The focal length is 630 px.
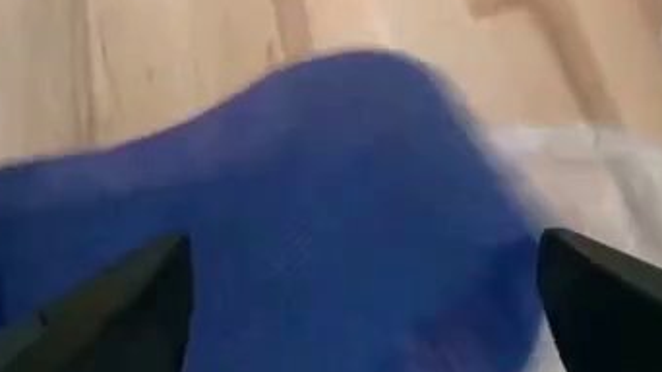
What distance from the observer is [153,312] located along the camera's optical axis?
0.09 metres

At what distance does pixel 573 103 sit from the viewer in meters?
0.27

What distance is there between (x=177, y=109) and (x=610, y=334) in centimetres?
23.6

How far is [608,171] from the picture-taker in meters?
0.26

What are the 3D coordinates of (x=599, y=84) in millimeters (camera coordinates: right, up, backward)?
(114, 43, -269)

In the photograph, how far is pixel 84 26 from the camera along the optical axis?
1.011 feet

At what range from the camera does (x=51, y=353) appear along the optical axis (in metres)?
0.06

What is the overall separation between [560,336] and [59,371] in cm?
7.4

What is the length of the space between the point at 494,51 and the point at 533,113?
3.3 centimetres

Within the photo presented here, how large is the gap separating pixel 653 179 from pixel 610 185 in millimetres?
17

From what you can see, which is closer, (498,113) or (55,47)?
(498,113)

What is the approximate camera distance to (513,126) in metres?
0.27

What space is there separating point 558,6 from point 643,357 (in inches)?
9.18

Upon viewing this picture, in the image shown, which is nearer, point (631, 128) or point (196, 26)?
point (631, 128)

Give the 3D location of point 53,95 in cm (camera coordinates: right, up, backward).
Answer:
(-13.5, 4.4, -29.9)

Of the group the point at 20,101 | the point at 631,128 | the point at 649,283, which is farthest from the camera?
the point at 20,101

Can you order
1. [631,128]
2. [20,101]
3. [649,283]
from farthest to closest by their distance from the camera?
1. [20,101]
2. [631,128]
3. [649,283]

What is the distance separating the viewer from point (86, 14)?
310 mm

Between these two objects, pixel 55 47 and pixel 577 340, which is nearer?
pixel 577 340

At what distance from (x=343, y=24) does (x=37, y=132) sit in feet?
0.51

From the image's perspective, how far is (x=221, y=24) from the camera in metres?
0.30

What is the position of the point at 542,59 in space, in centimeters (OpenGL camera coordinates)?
(9.2, 5.6, -27.5)

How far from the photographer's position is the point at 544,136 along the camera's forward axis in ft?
0.87
